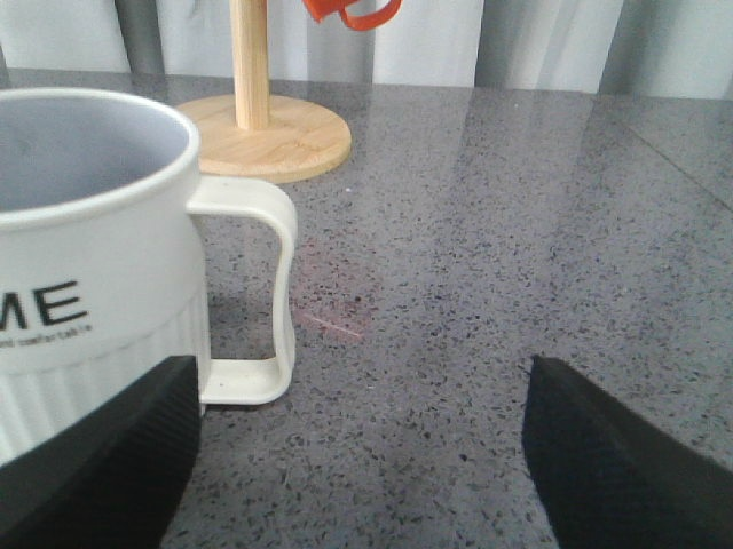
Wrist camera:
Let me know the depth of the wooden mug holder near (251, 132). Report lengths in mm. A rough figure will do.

~375 millimetres

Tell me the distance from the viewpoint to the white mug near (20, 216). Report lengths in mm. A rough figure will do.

~112 millimetres

